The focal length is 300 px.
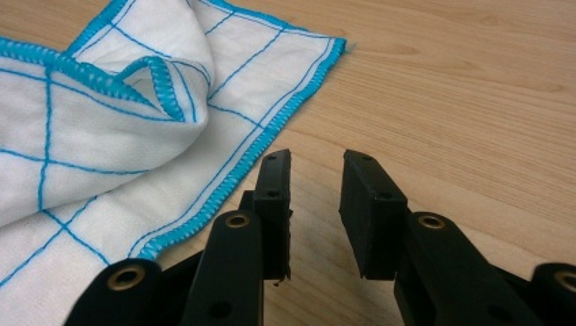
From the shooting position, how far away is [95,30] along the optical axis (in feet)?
0.571

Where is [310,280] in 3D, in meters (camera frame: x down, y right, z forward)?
(0.046, 0.009, 0.115)

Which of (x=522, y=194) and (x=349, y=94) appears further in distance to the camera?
(x=349, y=94)

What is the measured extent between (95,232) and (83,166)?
0.096ft

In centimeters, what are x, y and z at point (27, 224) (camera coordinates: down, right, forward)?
(2.7, -11.5, 12.9)

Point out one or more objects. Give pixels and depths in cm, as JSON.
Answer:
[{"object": "cloth", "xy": [82, 156], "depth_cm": 12.6}]

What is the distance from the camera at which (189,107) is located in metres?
0.107

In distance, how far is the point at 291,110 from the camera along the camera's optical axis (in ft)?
0.541

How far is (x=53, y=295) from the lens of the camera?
0.112 m

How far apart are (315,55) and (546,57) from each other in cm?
14.7

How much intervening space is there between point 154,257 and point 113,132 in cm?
5.5

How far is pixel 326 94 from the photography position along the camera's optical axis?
0.174 metres

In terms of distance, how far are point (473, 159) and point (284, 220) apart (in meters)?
0.117

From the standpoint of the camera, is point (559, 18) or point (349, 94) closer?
point (349, 94)

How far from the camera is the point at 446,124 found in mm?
158

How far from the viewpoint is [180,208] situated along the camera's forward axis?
0.437 feet

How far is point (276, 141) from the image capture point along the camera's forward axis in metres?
0.155
